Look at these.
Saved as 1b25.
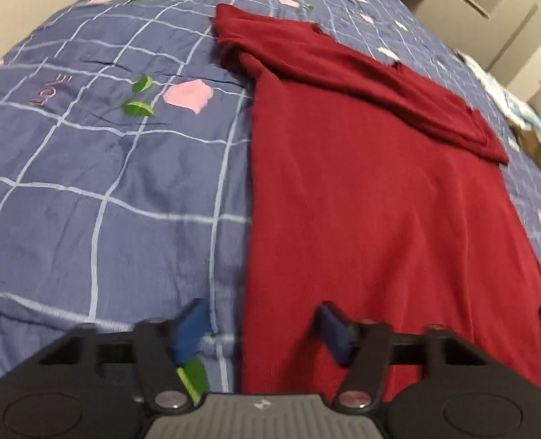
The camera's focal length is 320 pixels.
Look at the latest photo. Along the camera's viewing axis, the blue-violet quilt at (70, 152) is 7.1 inches out.
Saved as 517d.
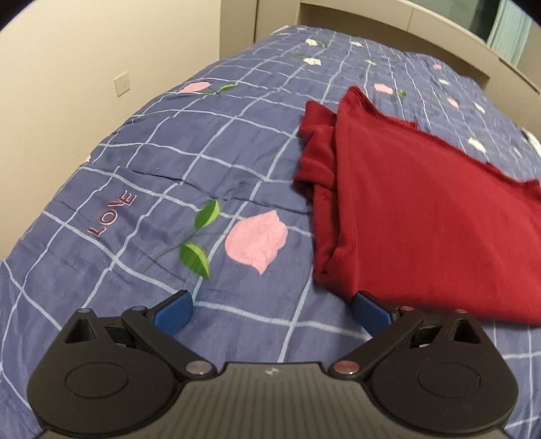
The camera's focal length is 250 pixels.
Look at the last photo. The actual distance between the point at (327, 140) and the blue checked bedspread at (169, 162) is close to 6.0 inches.
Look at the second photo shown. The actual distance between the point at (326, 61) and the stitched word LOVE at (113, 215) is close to 21.8 inches.
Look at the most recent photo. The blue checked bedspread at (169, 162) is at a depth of 8.5 inches.
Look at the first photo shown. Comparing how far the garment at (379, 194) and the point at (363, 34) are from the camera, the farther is the point at (363, 34).
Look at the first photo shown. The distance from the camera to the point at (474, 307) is 8.1 inches.
